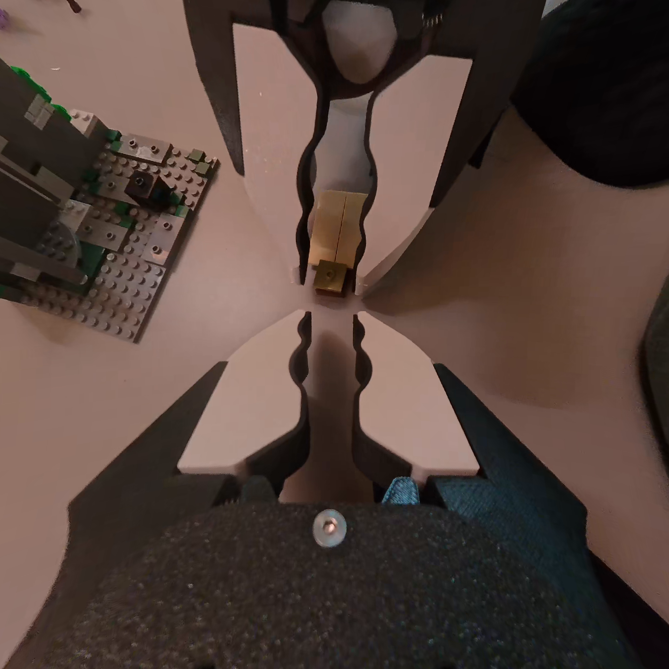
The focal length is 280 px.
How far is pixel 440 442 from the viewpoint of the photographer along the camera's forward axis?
6.9 cm

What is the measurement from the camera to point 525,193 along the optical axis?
6.59 inches

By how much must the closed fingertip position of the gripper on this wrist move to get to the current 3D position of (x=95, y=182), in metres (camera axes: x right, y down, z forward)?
(-0.156, -0.091, 0.041)

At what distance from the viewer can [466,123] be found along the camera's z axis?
87 millimetres

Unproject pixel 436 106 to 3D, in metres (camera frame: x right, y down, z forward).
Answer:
(0.031, -0.070, 0.086)

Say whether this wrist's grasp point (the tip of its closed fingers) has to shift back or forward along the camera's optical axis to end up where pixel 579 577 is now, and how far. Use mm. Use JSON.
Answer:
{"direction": "back", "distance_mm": 96}

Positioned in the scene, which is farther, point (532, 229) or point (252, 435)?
point (532, 229)

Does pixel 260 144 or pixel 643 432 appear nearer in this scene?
pixel 260 144

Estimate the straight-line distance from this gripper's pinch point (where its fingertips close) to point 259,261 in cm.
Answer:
6.3

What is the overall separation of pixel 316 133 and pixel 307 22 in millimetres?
26

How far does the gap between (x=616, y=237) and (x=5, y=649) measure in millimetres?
383

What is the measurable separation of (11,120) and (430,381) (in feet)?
0.794

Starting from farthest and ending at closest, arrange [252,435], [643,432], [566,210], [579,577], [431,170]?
[566,210] > [643,432] > [431,170] > [252,435] > [579,577]

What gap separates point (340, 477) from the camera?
0.472 ft

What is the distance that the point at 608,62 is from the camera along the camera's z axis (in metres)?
0.159

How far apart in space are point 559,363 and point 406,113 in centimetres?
14.0

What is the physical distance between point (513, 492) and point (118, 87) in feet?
1.062

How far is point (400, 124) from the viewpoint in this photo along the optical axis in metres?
0.090

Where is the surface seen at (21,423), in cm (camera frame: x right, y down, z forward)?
(-17.9, 5.1, 16.0)

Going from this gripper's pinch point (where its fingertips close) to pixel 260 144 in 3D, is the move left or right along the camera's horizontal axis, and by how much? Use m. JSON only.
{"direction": "left", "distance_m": 0.025}

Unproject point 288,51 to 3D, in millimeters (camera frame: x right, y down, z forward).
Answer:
(-13, -83, 83)

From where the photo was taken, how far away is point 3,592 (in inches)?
5.63

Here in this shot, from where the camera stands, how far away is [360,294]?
148 millimetres

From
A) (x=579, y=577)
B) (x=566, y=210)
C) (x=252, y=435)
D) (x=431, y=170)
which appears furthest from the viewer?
(x=566, y=210)

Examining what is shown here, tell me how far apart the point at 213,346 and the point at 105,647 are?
13.6cm

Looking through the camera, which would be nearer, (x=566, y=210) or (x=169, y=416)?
(x=169, y=416)

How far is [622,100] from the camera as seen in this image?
0.506 feet
